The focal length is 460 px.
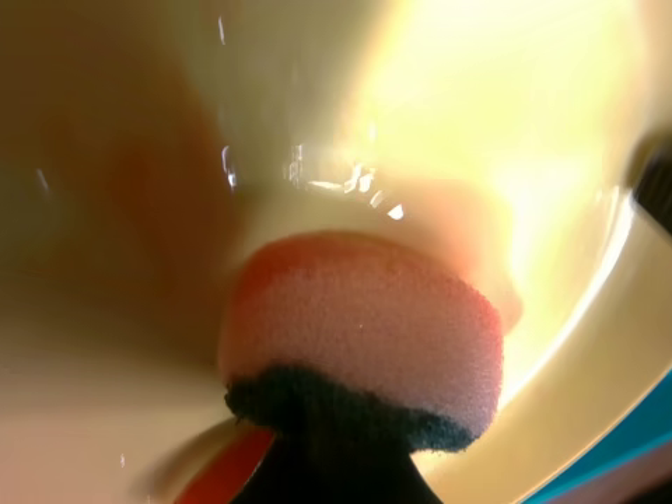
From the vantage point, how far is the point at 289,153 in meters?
0.06

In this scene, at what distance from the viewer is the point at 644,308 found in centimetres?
10.6

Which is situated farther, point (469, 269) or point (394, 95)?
point (469, 269)

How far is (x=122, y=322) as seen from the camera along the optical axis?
0.223 ft

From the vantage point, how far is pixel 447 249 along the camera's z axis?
0.08 m

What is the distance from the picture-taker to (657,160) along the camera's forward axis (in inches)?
3.20

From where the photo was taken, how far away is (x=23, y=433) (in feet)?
0.24

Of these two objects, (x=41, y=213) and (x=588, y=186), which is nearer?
(x=41, y=213)

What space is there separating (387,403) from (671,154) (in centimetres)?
6.7

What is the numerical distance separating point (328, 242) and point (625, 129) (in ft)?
0.18

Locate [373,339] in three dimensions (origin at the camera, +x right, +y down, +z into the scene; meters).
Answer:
(0.005, 0.013, 0.067)

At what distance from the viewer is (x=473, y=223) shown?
0.264 ft

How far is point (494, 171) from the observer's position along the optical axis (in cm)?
7.6

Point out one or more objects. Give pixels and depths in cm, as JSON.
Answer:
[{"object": "pink sponge", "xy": [361, 336], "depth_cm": 6.6}]

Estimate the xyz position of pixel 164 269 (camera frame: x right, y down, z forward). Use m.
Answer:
(-0.025, 0.003, 0.065)

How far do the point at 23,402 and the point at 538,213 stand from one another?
0.09m

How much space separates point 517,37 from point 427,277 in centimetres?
3.7
